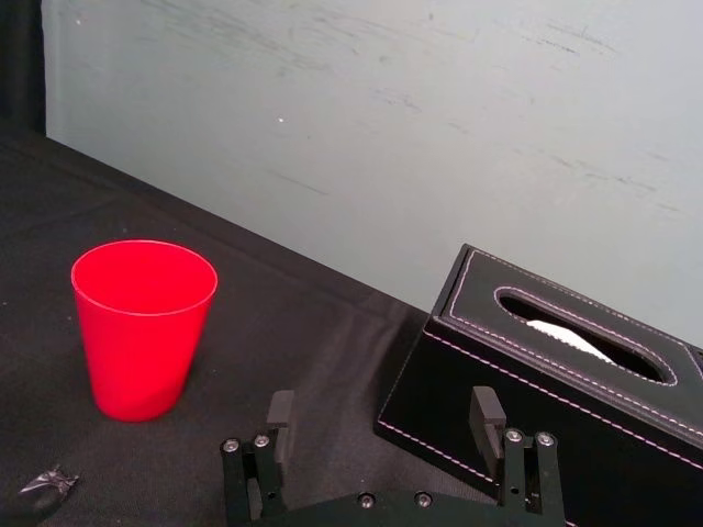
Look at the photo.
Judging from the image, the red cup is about 0.09 meters long.
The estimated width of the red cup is 0.05 meters.
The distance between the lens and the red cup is 0.25 meters.
